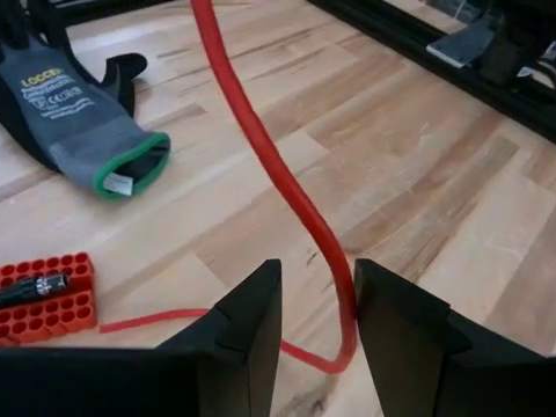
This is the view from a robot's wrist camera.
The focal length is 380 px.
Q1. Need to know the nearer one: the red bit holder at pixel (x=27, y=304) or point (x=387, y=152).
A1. The red bit holder at pixel (x=27, y=304).

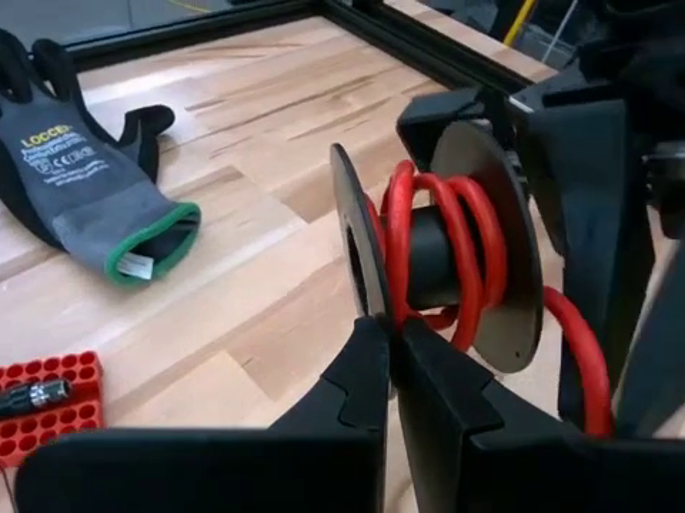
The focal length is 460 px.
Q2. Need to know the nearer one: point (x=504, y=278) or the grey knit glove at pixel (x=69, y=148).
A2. Point (x=504, y=278).

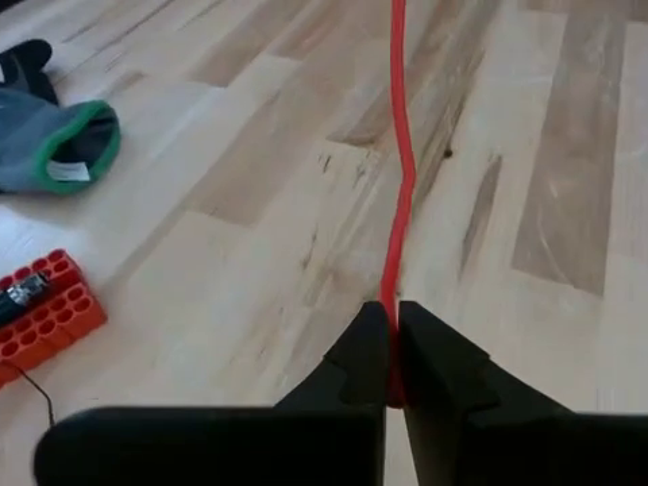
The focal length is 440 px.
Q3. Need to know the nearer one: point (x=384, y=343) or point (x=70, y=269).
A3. Point (x=384, y=343).

